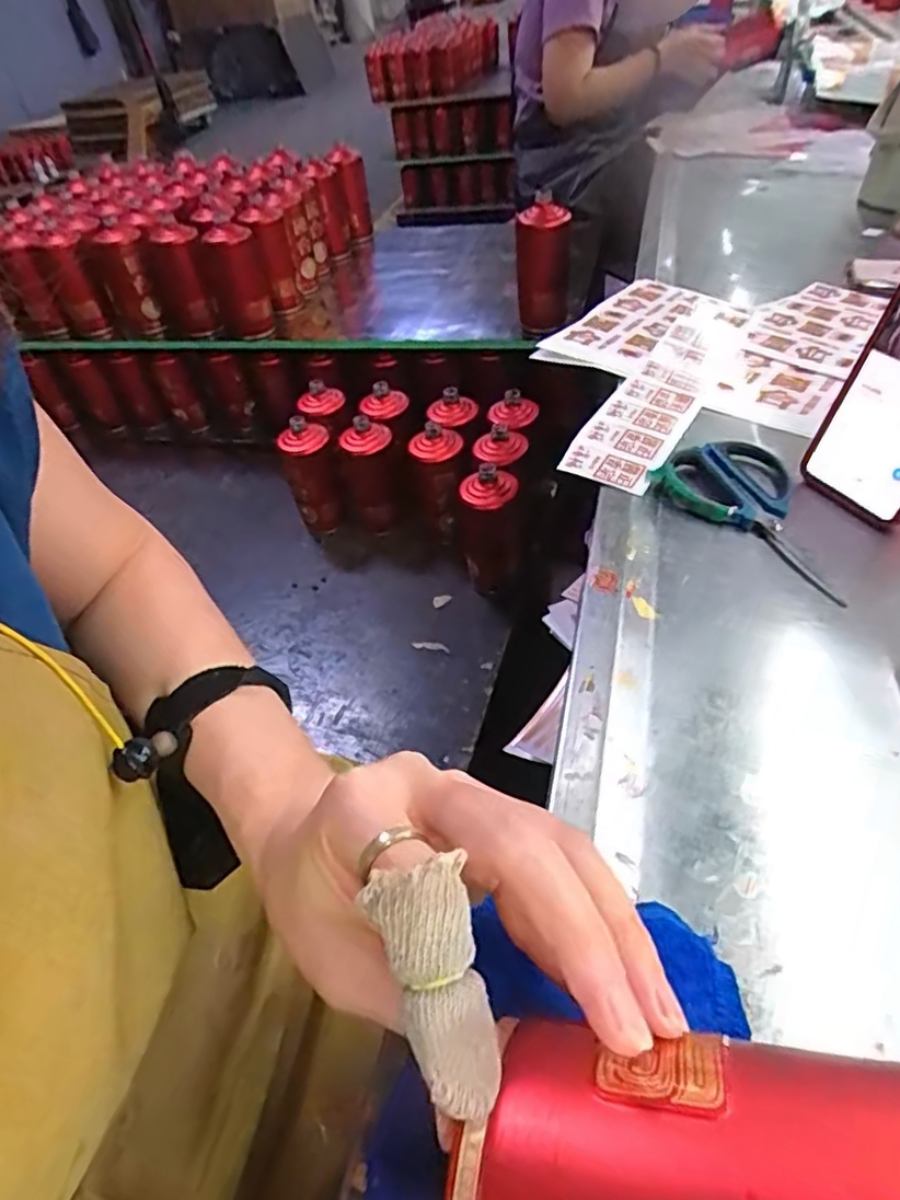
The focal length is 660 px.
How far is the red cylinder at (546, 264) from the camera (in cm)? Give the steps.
Edges: (543, 192), (543, 337)
Actual size across the view ≈ 23.3 cm
Apparent size = 337 - 192 = 145 px
Depth = focal length * actual size / apparent size = 660 * 23.3 / 145 = 106.1 cm
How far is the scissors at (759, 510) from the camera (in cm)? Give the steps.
Edges: (650, 480), (845, 603)
Actual size across the view ≈ 16.1 cm
Apparent size = sqrt((845 - 650)^2 + (603 - 480)^2) = 231 px
Depth = focal length * actual size / apparent size = 660 * 16.1 / 231 = 46.0 cm
